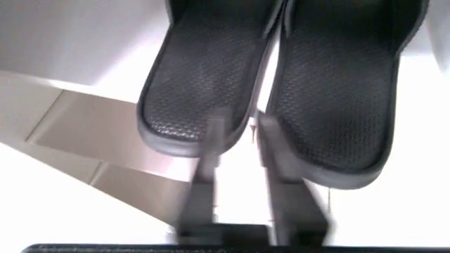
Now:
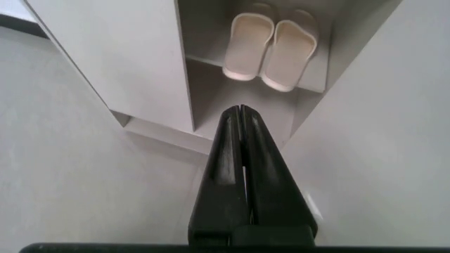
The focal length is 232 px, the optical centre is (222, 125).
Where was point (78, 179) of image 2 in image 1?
out of view
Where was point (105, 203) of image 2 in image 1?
out of view
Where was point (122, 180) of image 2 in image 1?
out of view
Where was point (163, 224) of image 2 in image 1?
out of view
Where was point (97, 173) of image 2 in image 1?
out of view
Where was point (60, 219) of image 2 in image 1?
out of view
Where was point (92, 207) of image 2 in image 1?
out of view
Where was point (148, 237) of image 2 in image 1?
out of view
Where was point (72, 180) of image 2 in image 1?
out of view
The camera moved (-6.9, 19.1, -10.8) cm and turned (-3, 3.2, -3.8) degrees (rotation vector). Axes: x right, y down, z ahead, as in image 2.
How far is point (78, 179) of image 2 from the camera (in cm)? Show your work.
Match in image 1: out of view, so can't triangulate
Depth ~ 83.1 cm
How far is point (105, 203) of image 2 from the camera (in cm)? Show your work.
Match in image 1: out of view, so can't triangulate
Depth ~ 80.2 cm
